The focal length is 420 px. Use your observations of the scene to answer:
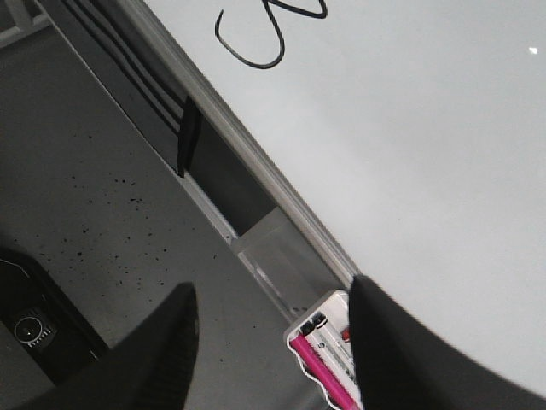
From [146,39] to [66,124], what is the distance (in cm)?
88.9

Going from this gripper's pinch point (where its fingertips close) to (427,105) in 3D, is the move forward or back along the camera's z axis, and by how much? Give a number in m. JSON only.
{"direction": "forward", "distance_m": 0.125}

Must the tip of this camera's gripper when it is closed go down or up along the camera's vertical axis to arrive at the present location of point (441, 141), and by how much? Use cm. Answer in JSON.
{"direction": "up", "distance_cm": 6.4}

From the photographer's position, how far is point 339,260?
31.1cm

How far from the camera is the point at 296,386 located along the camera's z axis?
1.10 m

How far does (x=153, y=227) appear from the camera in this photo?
1091 millimetres

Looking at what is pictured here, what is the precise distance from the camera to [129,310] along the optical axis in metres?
1.03

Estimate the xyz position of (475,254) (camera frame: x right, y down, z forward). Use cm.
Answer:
(12.3, 3.7, 26.1)

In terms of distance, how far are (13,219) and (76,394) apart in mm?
1122

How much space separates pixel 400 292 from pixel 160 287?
2.849 ft

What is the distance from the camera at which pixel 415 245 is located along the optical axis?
27.9cm

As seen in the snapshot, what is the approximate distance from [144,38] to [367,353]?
30.5 centimetres

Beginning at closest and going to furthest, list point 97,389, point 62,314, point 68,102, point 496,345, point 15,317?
1. point 97,389
2. point 496,345
3. point 15,317
4. point 62,314
5. point 68,102

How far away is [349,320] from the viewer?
11.6 cm

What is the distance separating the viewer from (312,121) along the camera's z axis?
0.28m

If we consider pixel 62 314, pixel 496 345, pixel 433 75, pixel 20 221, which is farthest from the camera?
pixel 20 221

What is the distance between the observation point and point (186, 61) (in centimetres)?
31.6

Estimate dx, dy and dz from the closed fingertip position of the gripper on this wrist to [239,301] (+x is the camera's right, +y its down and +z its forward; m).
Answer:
(-0.099, 0.246, 0.990)

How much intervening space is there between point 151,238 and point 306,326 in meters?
0.73

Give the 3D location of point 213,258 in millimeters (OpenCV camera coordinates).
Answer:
(-168, 166, 1115)

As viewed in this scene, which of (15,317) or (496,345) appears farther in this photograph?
(15,317)

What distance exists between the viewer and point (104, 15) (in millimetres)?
466

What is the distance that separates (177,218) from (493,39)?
0.98 metres

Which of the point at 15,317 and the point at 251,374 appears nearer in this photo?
the point at 15,317

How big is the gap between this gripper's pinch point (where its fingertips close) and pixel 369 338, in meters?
0.03

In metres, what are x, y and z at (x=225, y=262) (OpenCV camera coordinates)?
(-0.137, 0.179, 1.120)

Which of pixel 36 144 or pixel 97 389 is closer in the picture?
pixel 97 389
